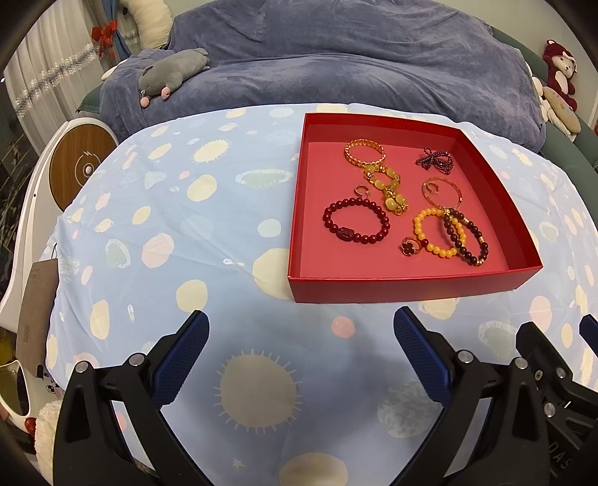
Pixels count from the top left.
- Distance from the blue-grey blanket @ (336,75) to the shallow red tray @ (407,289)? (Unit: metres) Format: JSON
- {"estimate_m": 0.841}
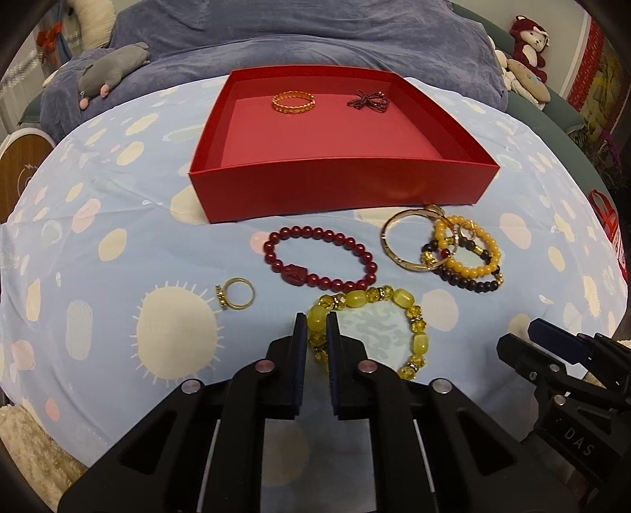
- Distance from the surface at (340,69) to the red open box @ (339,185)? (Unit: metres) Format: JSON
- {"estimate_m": 0.246}
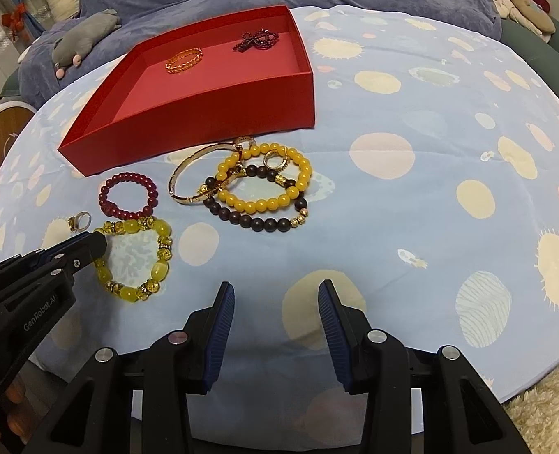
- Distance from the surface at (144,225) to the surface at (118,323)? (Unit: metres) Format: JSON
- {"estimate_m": 0.075}
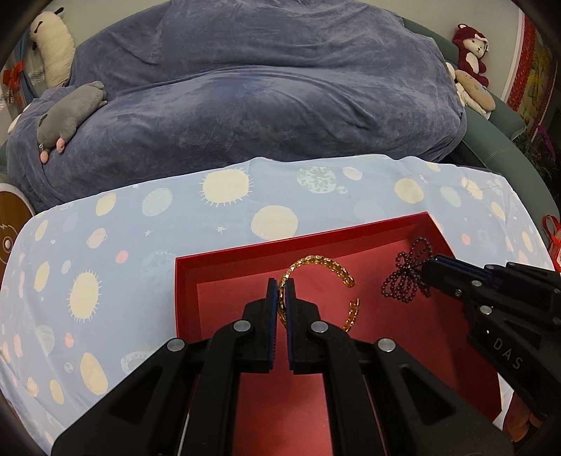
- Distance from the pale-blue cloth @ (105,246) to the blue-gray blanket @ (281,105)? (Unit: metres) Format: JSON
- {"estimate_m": 0.601}
